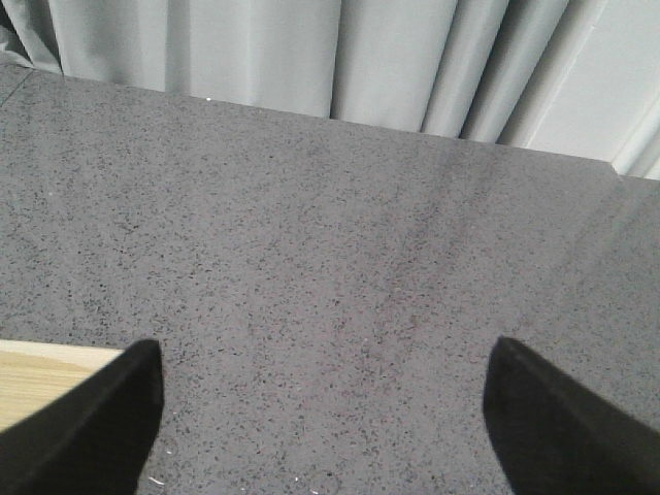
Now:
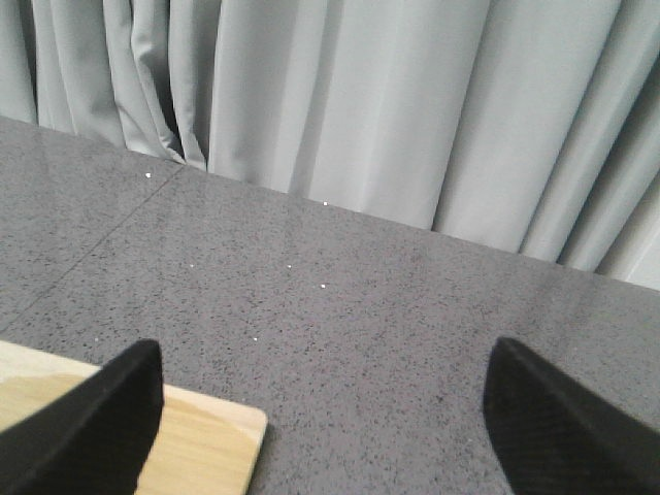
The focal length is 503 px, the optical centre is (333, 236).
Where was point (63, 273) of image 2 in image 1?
out of view
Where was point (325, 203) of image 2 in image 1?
[208, 99]
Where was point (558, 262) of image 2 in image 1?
[460, 136]
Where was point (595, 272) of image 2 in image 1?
[496, 142]
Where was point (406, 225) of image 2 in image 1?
[302, 114]
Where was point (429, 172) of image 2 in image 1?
[318, 52]
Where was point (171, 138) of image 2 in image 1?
[8, 38]
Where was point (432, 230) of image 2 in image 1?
[330, 117]
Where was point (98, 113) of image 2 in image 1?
out of view
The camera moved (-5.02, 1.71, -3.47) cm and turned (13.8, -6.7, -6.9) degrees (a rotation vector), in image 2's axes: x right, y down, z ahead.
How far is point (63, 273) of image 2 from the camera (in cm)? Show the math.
In image 1: out of view, so can't triangulate
Depth ≈ 44.0 cm
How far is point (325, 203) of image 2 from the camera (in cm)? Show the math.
In image 1: (208, 99)
Lens distortion: small
With the camera's turn undone = (208, 99) rotated by (-13.8, 6.7, 6.9) degrees = (282, 215)
Parallax in x = 282 - 325 = -43 px
Pixels from centre = 282 - 333 = -51 px
Depth = (focal length · move right - pixels from centre · move ahead) / parallax = (503 · (-5.02) - (-51) · (-3.47)) / (-43) = (-2525.06 - 176.97) / (-43) = -2702.03 / (-43) = 62.8 cm
